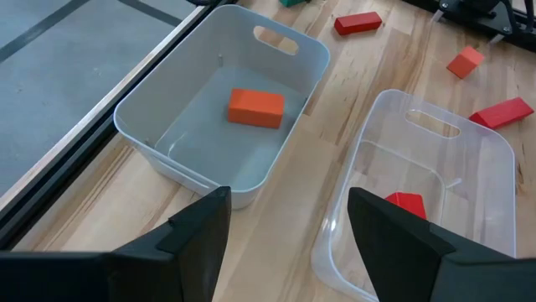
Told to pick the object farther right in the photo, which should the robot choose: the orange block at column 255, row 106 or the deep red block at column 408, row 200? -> the deep red block
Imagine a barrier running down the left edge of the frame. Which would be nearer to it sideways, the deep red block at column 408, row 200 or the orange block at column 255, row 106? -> the orange block
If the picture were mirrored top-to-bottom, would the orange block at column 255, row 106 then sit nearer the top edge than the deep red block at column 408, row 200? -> no
